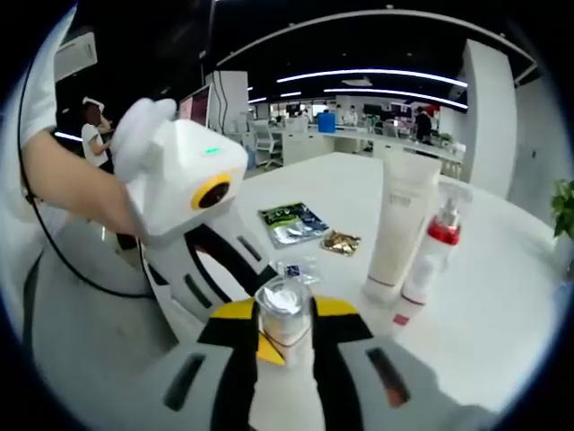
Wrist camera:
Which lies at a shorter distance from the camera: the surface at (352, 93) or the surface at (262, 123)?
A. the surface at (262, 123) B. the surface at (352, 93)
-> A
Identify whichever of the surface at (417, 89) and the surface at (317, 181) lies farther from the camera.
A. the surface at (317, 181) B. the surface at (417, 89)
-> B
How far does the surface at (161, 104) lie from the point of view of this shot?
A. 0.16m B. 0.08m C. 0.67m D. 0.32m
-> B
